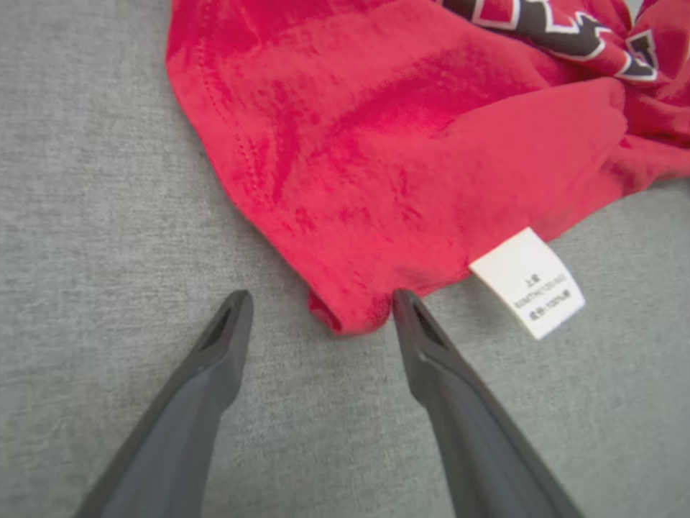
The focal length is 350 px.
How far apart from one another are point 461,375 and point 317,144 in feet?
0.278

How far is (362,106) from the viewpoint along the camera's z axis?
12.3 cm

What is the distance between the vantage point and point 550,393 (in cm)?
13.4

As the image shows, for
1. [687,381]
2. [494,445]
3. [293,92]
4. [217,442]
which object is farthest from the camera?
[687,381]

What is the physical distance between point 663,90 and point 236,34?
214mm

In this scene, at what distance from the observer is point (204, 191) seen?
10.6 centimetres

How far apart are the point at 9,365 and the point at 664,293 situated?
276mm

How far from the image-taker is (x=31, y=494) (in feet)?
0.226

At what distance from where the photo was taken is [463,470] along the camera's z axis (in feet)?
0.203

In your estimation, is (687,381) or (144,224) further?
(687,381)

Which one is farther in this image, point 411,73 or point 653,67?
point 653,67

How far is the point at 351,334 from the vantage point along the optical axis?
10.0 cm

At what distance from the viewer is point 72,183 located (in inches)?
3.64

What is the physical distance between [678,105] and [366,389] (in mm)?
228

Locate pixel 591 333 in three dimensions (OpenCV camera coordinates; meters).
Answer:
(0.109, 0.033, 0.155)

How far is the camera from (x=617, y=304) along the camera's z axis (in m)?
0.169

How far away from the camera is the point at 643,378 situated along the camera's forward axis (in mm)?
159

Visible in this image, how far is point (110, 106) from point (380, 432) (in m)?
0.129

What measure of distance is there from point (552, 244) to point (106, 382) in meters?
0.175

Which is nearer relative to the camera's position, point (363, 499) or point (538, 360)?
point (363, 499)

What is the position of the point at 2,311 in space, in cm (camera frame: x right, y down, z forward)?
(-8.1, 1.2, 7.6)

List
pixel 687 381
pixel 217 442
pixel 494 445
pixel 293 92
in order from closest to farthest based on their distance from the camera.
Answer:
1. pixel 494 445
2. pixel 217 442
3. pixel 293 92
4. pixel 687 381

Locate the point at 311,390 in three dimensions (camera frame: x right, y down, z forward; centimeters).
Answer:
(-1.0, 3.8, 10.0)
